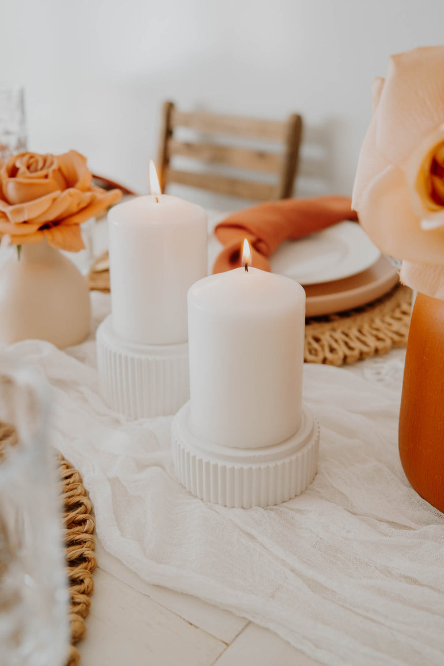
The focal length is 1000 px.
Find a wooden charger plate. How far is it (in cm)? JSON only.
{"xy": [350, 290], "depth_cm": 88.3}
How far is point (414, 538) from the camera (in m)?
0.658
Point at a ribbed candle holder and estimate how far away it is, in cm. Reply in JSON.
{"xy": [245, 465], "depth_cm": 67.7}
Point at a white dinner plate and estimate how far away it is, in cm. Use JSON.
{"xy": [326, 255], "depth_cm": 96.4}
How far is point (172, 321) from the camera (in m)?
0.764
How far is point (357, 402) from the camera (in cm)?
78.1
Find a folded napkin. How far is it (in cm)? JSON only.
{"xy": [275, 226], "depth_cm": 96.2}
